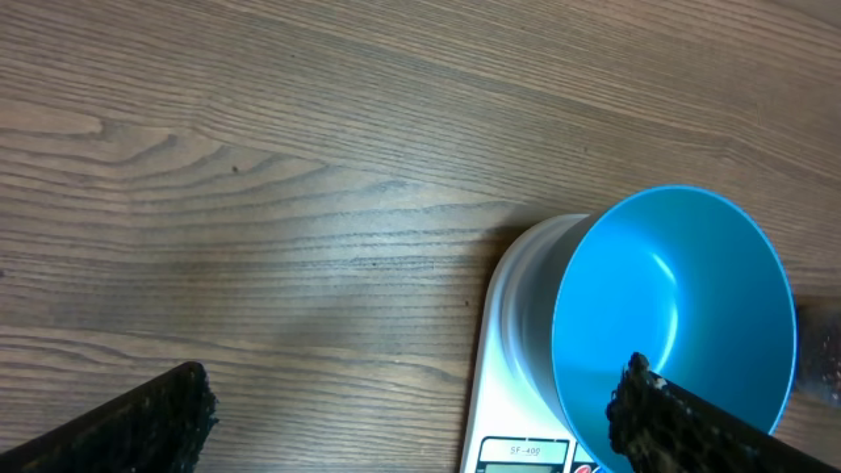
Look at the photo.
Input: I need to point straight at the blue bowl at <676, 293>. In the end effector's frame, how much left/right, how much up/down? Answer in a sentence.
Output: The sideways and vertical offset from the gripper's axis to the blue bowl at <676, 293> is 17.9 centimetres to the right and 9.5 centimetres down.
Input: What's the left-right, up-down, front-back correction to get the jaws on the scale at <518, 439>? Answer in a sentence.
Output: It's 6.6 centimetres to the right, 17.7 centimetres down and 12.7 centimetres forward.
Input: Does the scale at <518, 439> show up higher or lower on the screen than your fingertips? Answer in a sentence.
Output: In the picture, the scale at <518, 439> appears lower than the fingertips.
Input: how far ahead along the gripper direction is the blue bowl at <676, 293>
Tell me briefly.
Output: Roughly 18.0 centimetres.
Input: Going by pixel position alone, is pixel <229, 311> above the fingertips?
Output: Yes.
